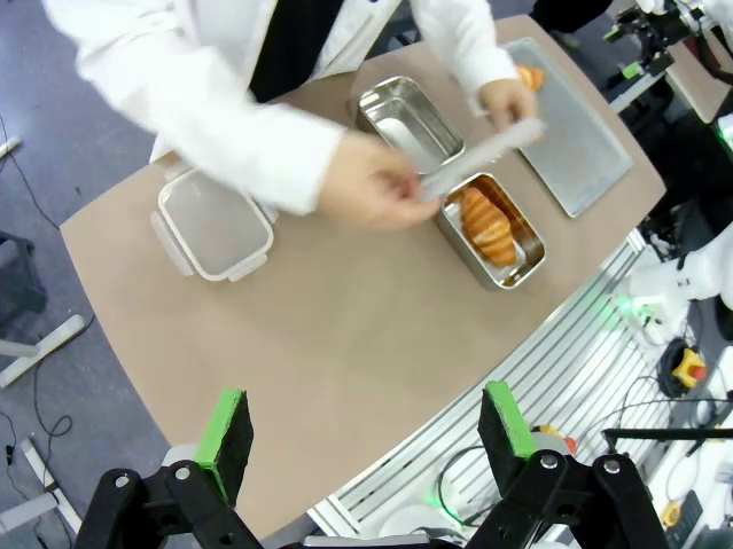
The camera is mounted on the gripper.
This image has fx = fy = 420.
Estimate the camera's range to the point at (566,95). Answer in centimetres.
It's about 85.2 centimeters away.
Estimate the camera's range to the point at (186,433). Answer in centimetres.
It's about 53.0 centimeters away.
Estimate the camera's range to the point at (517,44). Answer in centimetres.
It's about 86.2 centimeters away.
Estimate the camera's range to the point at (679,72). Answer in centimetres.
It's about 127.0 centimeters away.
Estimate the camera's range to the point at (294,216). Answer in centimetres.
It's about 64.2 centimeters away.
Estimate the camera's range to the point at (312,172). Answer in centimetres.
It's about 37.2 centimeters away.
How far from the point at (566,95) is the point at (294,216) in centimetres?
It comes to 71.0 centimeters.
